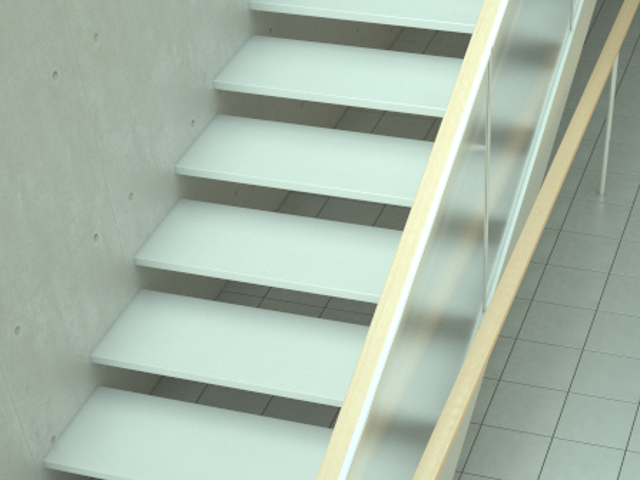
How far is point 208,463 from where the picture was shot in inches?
188

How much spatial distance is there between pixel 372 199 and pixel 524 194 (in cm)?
65

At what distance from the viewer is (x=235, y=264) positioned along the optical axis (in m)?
5.37

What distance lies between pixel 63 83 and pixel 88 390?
3.88ft

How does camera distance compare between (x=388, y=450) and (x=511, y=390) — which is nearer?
(x=388, y=450)

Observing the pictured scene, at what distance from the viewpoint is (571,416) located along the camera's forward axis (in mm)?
5358

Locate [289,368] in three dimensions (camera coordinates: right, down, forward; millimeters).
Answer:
(-126, 507, 4996)

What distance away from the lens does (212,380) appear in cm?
500

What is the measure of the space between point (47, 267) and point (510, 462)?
2014 mm

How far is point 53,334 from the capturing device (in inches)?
193

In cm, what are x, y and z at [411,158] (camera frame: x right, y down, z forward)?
(41, -34, 569)

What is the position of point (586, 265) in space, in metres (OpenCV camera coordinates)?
(1.35, 0.12, 6.33)

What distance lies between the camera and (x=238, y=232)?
557 centimetres

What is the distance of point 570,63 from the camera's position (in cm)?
587

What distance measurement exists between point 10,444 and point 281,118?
2799 mm

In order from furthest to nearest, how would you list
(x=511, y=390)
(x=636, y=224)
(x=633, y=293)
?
(x=636, y=224), (x=633, y=293), (x=511, y=390)

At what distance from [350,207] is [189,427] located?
2280 mm

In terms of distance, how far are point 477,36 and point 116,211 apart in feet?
5.28

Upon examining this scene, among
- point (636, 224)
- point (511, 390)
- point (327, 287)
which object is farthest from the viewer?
point (636, 224)

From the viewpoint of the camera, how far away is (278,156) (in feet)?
18.9

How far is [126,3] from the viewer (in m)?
5.27

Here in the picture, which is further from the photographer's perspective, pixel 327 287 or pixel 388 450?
pixel 327 287

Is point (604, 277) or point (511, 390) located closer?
point (511, 390)
